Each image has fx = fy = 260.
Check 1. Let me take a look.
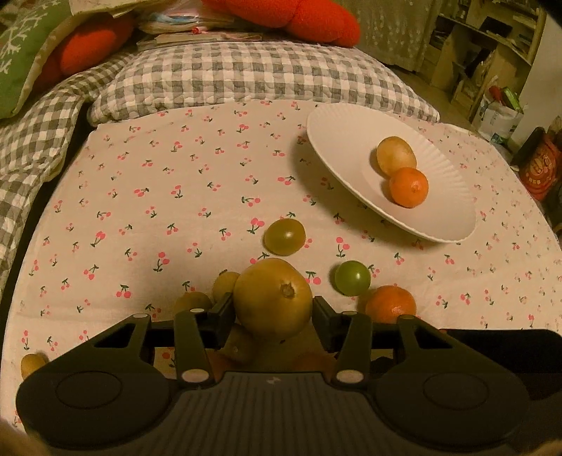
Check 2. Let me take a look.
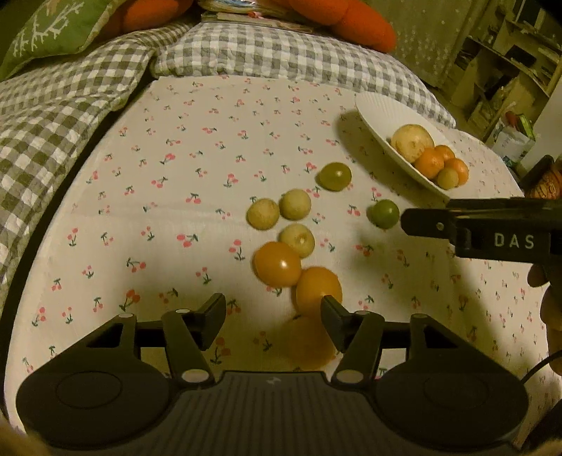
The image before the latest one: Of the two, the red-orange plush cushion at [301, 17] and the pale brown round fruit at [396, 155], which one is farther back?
red-orange plush cushion
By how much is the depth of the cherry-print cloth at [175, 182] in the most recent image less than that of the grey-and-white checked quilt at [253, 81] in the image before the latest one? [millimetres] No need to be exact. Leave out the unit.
94
